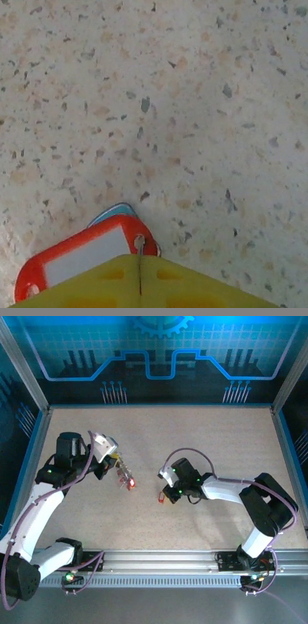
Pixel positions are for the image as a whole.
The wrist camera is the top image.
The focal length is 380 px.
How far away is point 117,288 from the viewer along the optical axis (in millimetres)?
74

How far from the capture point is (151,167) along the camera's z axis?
0.393 feet

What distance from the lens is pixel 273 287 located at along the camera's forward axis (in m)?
0.111

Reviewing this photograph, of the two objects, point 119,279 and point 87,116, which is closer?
point 119,279

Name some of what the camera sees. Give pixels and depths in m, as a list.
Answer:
- key tag [79,259]: 0.115 m

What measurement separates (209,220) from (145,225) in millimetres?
20

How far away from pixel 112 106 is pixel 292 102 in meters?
0.057

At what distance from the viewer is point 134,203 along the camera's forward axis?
0.119 m

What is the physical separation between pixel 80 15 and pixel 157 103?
0.043 m

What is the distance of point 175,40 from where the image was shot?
12.4 cm

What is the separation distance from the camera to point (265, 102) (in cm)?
11.8

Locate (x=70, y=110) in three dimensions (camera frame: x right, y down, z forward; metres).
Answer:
(-0.028, -0.015, 0.126)

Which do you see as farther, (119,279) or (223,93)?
(223,93)

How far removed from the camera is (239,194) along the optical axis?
0.379 ft

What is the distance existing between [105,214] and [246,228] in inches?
1.70

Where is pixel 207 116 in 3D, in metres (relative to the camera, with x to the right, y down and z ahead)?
(0.017, -0.012, 0.120)

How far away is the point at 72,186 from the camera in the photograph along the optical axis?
0.122 metres
